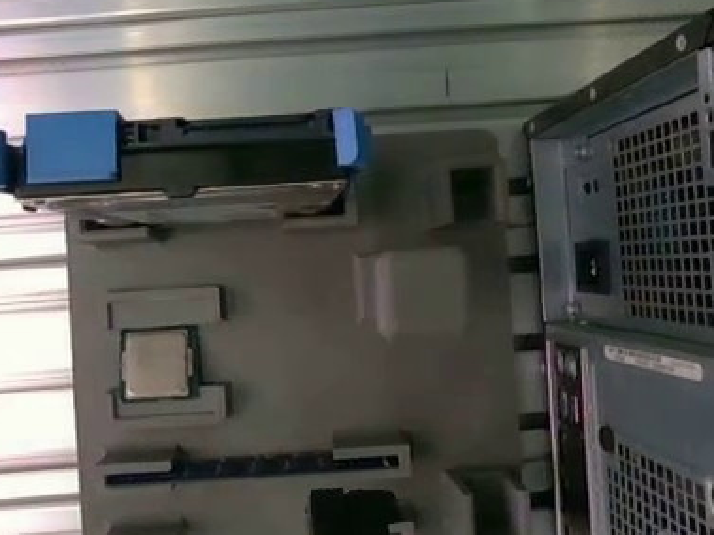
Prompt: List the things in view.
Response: There is a drive with blue ends, a square processor chip, a long thin memory stick, a black part, a grey holder tray and a metal computer case.

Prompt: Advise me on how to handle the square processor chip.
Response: Hold the chip gently by its edges and avoid touching the contacts on its underside.

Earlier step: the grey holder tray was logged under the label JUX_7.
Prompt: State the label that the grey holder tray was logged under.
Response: The grey holder tray was logged under the label JUX_7.

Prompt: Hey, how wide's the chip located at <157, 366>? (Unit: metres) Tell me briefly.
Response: That'd be about 0.036m.

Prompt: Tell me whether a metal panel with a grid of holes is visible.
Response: Yes, a metal panel with a grid of holes is visible on the right.

